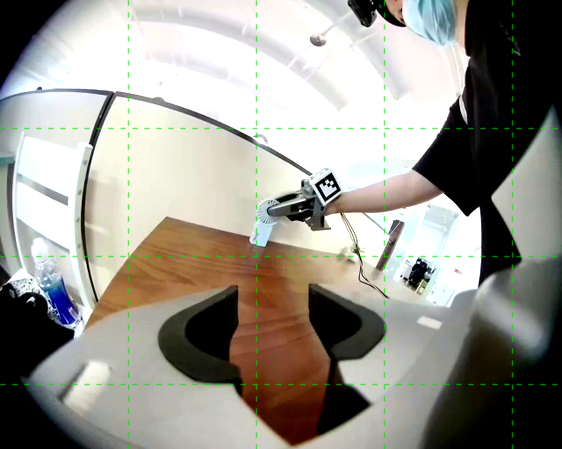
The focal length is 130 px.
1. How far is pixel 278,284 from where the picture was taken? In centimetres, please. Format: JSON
{"estimate_cm": 22.7}
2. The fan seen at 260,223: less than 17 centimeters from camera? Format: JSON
{"estimate": false}
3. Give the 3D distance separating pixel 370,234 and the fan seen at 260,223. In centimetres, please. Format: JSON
{"estimate_cm": 77.4}
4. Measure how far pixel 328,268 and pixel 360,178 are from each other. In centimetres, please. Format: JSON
{"estimate_cm": 443.2}
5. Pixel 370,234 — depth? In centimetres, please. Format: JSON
{"estimate_cm": 76.8}
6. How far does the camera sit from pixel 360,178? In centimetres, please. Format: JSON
{"estimate_cm": 375.5}
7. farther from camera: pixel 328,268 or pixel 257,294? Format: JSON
{"estimate": "pixel 328,268"}
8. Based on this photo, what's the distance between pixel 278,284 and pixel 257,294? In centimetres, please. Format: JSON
{"estimate_cm": 5.4}
